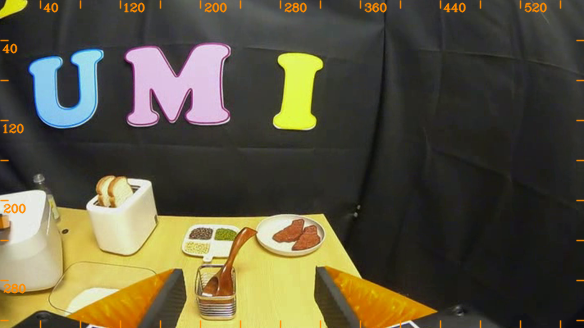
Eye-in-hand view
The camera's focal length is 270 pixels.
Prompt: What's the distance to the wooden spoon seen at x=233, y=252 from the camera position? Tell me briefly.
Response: Approximately 49.5 centimeters.

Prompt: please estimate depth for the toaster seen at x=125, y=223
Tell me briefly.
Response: About 54.2 centimeters from the camera.

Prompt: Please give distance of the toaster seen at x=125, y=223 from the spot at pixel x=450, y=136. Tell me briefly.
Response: Approximately 99.3 centimeters.

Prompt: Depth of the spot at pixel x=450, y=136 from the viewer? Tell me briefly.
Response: Roughly 75.1 centimeters from the viewpoint.

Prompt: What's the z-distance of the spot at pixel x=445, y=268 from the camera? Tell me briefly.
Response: Close to 72.9 centimeters.

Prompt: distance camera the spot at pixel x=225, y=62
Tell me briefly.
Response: Estimated at 80.2 centimeters.

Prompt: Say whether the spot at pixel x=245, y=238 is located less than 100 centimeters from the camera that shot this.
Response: yes

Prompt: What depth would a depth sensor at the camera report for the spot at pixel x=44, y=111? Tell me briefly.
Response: 64.3 centimeters.

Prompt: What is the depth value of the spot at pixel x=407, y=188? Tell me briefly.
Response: It's 91.3 centimeters away.

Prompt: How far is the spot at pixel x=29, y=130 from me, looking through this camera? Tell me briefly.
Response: It's about 62.5 centimeters away.

